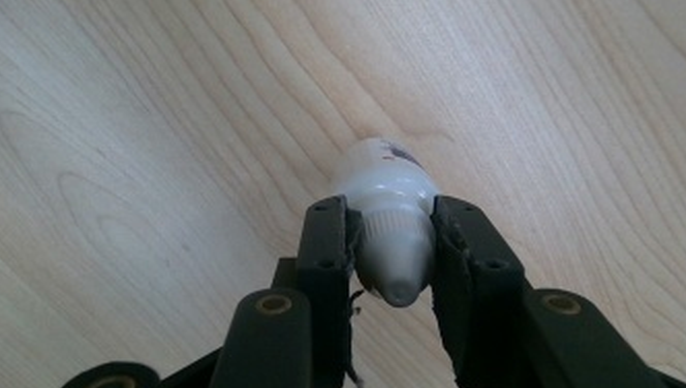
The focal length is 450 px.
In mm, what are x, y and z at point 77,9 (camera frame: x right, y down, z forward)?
(-91, -64, 159)

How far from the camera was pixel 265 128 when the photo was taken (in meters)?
0.17

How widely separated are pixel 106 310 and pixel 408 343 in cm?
12.9

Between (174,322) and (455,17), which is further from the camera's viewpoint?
(174,322)

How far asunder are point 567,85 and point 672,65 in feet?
0.13

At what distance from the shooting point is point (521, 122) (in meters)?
0.17

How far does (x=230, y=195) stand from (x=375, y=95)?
6.7cm

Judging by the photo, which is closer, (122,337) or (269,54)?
(269,54)

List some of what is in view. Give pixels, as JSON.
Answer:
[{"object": "small white bottle", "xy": [389, 205]}]

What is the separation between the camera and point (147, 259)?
18.3cm

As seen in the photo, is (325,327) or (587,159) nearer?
(325,327)

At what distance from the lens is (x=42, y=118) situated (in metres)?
0.17

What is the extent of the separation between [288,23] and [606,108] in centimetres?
12.1

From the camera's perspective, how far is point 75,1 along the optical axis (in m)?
0.16

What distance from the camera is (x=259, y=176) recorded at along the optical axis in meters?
0.17

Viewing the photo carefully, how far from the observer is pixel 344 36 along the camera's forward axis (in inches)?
6.31

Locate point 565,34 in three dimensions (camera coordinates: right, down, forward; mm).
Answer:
(79, -57, 160)

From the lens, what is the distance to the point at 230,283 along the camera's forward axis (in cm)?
18.6
